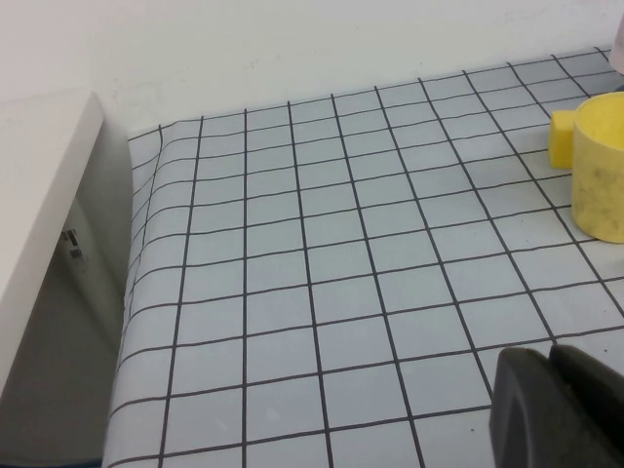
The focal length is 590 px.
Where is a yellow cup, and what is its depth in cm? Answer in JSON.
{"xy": [599, 122], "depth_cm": 45.6}
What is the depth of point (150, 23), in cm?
62.4
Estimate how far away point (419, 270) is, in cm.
45.7
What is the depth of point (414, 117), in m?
0.632
